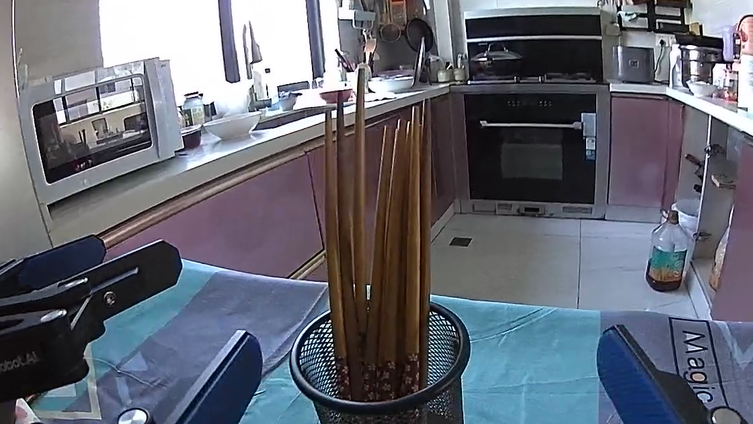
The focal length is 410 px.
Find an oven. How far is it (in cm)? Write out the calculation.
Position in the image: (532, 151)
Edges: (466, 149), (608, 151)
Size in pixels = √((608 − 466)² + (151 − 149)²) = 142 px
Real size ≈ 81.0 cm
Distance from the camera = focal length × real size / size in pixels = 410 × 81.0 / 142 = 233.9 cm
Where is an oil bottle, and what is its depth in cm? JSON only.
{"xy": [667, 252], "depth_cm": 147.7}
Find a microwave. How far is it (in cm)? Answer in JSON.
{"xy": [95, 131], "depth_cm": 65.4}
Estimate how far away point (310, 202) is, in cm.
114.2
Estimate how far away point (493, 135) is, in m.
2.29
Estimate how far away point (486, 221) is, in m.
2.40
